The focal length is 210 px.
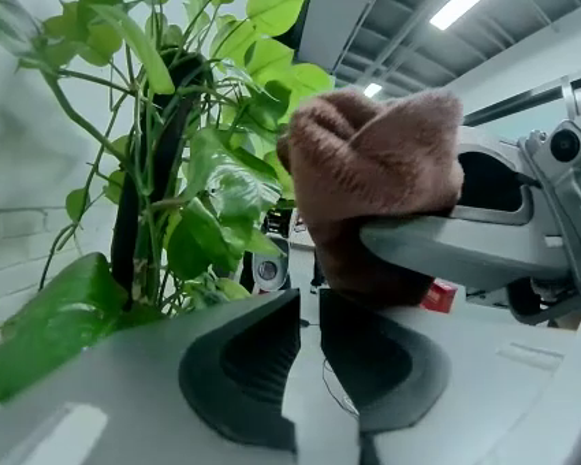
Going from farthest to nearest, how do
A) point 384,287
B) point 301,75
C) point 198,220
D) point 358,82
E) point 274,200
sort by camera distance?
1. point 358,82
2. point 301,75
3. point 274,200
4. point 198,220
5. point 384,287

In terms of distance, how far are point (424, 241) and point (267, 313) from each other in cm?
7.3

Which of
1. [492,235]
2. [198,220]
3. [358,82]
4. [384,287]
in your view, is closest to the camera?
[492,235]

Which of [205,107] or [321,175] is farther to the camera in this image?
[205,107]

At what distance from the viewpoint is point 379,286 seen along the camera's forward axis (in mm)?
120

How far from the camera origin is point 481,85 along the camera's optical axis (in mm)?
1415

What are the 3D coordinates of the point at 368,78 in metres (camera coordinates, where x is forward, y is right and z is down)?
(2.399, 1.150, -2.275)

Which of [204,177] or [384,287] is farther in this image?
[204,177]

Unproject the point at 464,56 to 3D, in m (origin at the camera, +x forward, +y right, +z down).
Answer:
(1.380, 2.065, -2.006)

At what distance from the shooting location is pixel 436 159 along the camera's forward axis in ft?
0.199

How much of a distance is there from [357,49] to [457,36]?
1.264 m

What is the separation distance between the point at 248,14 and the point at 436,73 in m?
3.119

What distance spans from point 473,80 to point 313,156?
3194 millimetres

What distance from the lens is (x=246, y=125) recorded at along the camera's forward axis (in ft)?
1.029

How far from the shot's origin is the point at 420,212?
8.6 centimetres

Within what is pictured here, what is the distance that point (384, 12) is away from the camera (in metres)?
1.254

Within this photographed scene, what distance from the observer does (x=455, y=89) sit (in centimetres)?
182.2

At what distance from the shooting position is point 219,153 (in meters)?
0.171

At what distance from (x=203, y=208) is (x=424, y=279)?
157mm

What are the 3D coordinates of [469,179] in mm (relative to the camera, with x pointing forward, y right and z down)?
(102, 116, -29)

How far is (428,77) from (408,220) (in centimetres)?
343.1

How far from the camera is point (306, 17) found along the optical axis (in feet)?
4.373
